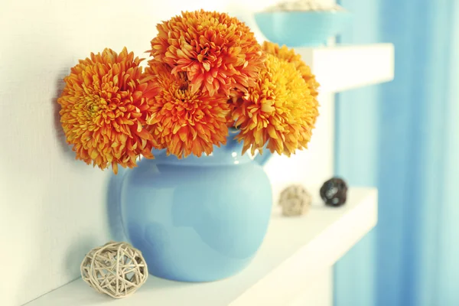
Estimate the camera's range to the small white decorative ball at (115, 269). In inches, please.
33.2 in

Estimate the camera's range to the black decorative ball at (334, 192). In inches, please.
48.0 in

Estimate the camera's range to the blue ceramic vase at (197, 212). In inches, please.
34.0 in

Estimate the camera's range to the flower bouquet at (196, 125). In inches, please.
31.9 in

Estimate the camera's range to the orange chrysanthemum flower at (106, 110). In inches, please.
31.9 in

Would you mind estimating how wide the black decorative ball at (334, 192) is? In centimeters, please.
3.8 cm

